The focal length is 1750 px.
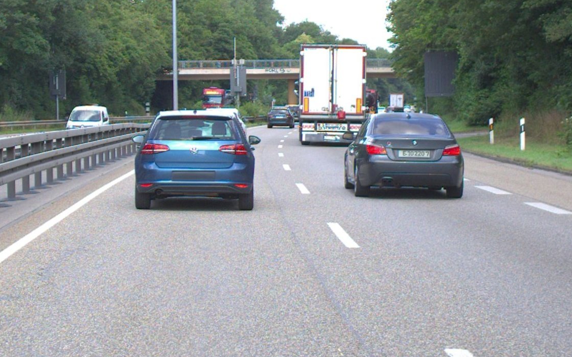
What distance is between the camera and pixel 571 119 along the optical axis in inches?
2435

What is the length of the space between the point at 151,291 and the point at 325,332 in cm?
279

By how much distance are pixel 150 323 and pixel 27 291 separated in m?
2.21

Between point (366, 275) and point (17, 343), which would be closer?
point (17, 343)

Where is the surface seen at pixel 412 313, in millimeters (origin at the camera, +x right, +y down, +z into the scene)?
(936, 997, 13090)

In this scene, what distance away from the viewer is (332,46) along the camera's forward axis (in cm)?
6782

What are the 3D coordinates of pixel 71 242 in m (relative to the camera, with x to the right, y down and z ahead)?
(-2.35, 0.70, 19.17)

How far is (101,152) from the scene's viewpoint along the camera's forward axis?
3903cm

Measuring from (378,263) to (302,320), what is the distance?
474 centimetres

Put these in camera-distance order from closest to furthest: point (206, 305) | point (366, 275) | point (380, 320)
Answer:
1. point (380, 320)
2. point (206, 305)
3. point (366, 275)

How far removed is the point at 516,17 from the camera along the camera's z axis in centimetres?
6347

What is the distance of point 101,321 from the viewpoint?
12323 millimetres

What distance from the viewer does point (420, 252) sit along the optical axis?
61.0 feet

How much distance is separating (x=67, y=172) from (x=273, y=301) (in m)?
21.5

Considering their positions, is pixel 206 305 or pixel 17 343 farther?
pixel 206 305

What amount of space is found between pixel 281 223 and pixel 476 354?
11876 millimetres

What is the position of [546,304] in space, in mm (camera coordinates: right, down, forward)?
(2056, 990, 14021)

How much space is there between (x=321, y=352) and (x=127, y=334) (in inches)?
54.9

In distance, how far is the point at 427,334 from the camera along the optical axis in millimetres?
11956

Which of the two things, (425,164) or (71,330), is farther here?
(425,164)

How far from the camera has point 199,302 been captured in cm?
1367

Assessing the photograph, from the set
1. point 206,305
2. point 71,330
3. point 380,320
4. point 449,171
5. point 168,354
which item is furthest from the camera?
point 449,171

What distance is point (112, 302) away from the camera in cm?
1350
